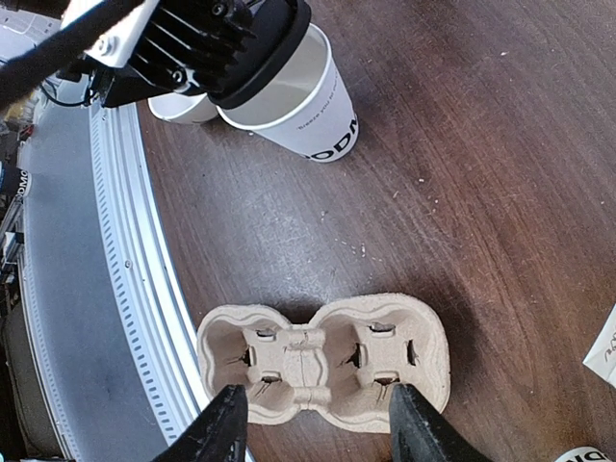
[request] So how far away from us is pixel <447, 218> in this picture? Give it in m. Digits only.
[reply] 0.25
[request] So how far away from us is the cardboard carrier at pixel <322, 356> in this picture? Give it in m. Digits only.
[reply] 0.23
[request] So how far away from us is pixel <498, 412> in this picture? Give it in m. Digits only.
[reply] 0.21
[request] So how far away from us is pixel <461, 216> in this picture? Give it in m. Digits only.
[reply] 0.24
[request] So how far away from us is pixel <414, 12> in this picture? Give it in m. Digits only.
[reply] 0.28
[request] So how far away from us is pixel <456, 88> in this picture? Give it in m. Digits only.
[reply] 0.25
